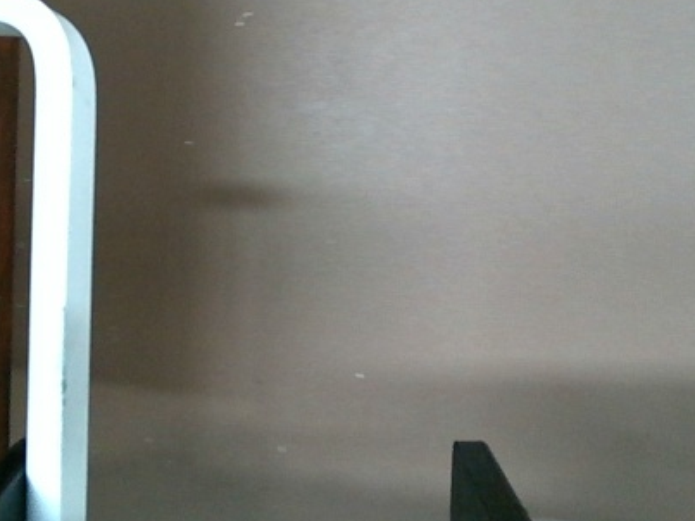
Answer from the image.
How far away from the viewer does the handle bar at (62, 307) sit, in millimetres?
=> about 122 mm
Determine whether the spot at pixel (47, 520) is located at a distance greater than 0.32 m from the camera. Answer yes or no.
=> no
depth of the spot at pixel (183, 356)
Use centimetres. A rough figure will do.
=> about 28 cm
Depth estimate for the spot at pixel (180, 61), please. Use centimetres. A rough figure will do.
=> about 27 cm
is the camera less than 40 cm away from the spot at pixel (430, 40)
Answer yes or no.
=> yes
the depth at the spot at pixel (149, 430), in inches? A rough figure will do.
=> about 11 in
